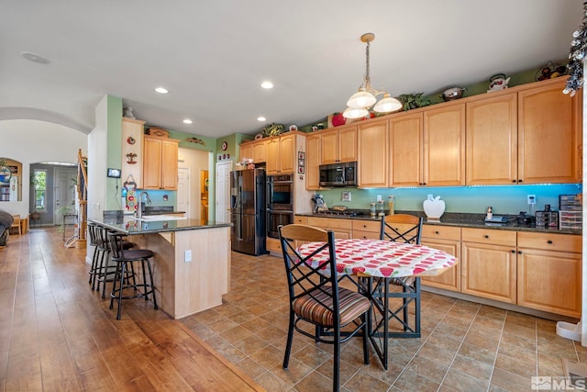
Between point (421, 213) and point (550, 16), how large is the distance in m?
2.40

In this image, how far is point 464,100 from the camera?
3094 millimetres

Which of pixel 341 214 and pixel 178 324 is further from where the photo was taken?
pixel 341 214

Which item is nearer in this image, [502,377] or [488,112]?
[502,377]

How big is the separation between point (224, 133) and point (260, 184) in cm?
179

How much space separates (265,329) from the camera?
2260mm

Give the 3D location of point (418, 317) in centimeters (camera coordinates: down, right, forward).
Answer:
(100, 103, 210)

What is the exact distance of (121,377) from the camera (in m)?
1.61

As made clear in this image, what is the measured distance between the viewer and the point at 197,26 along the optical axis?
2.22 metres

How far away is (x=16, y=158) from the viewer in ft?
26.8

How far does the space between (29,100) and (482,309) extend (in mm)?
6540

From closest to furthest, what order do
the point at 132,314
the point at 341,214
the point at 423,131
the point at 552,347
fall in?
the point at 552,347, the point at 132,314, the point at 423,131, the point at 341,214

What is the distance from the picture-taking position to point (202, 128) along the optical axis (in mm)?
5594

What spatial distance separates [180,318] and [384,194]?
3318mm

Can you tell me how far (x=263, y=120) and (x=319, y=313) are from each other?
13.7 feet

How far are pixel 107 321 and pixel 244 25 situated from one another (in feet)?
9.68

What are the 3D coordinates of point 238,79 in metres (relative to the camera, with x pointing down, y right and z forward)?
(-1.48, -0.70, 3.22)

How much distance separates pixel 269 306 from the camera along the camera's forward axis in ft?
8.96

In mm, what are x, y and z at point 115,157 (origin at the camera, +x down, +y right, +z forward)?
(-571, -2643, 3764)

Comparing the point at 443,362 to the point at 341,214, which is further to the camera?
the point at 341,214

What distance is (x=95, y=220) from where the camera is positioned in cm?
309

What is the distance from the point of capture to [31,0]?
193 centimetres

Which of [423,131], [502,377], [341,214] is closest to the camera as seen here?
[502,377]
